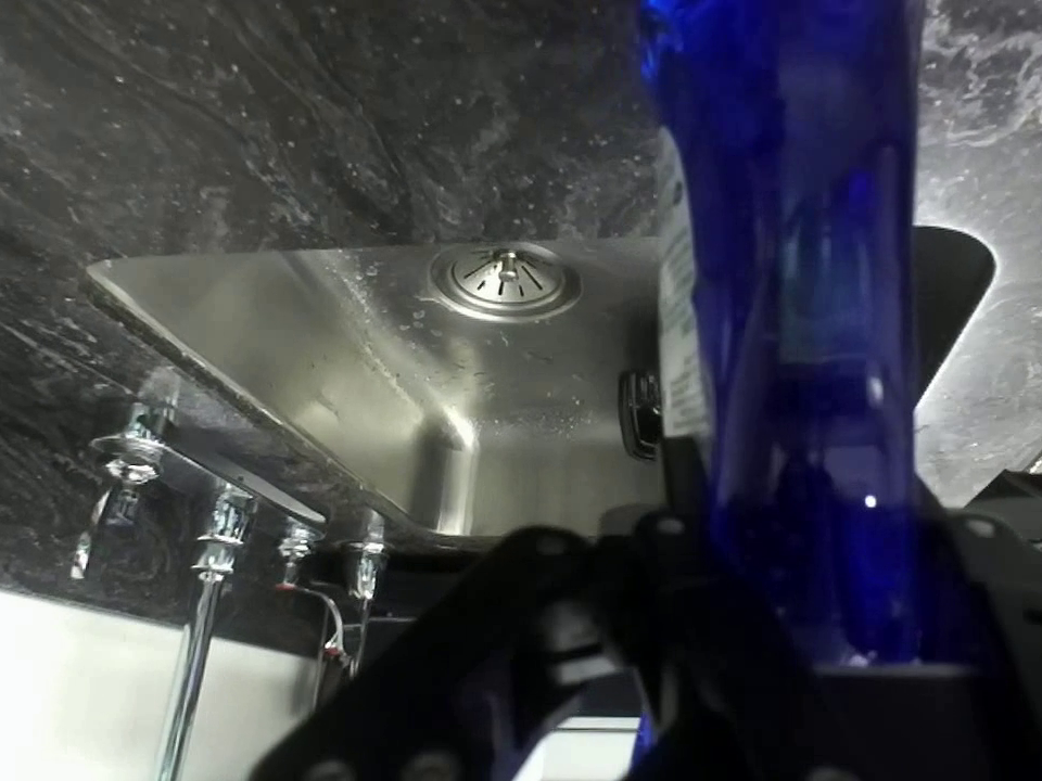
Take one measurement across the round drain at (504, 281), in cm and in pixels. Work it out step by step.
Real span: about 10.6 cm
Opposite edges: (438, 284), (576, 278)
Apparent span = sqrt((576 - 438)^2 + (284 - 278)^2) = 138 px
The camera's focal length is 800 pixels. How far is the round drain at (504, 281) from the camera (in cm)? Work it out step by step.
Depth = focal length * real span / apparent span = 800 * 10.6 / 138 = 61.4 cm
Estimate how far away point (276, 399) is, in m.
0.515
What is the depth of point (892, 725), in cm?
8.8
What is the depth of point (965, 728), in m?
0.087
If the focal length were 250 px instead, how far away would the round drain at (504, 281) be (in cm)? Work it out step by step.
Depth = focal length * real span / apparent span = 250 * 10.6 / 138 = 19.2 cm
